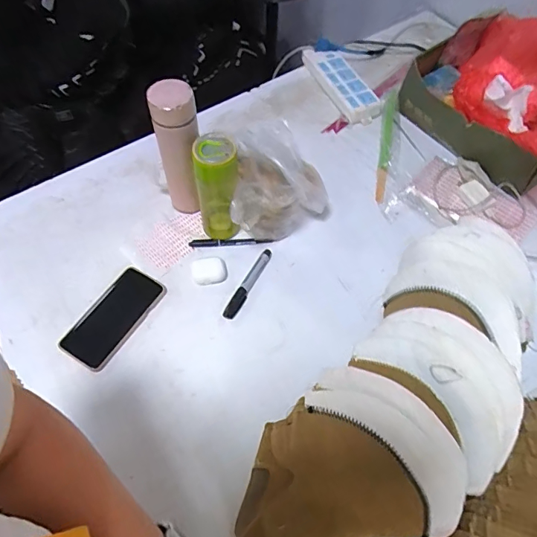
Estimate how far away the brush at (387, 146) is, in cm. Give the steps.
Edges: (394, 89), (377, 202)
Physical size across the view ≈ 23.3 cm
Size in the image = √((394 - 377)² + (202 - 89)²) = 114 px
Focal length ≈ 440 px
Distance from the camera = focal length × physical size / size in the image = 440 × 23.3 / 114 = 89.9 cm
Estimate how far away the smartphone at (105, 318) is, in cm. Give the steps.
Edges: (147, 275), (76, 360)
Physical size across the view ≈ 16.9 cm
Size in the image = √((147 - 76)² + (360 - 275)²) = 111 px
Distance from the camera = focal length × physical size / size in the image = 440 × 16.9 / 111 = 67.0 cm
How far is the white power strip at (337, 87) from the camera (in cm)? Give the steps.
Edges: (309, 50), (368, 122)
Physical size across the view ≈ 20.4 cm
Size in the image = √((368 - 309)² + (122 - 50)²) = 93 px
Distance from the camera = focal length × physical size / size in the image = 440 × 20.4 / 93 = 96.5 cm
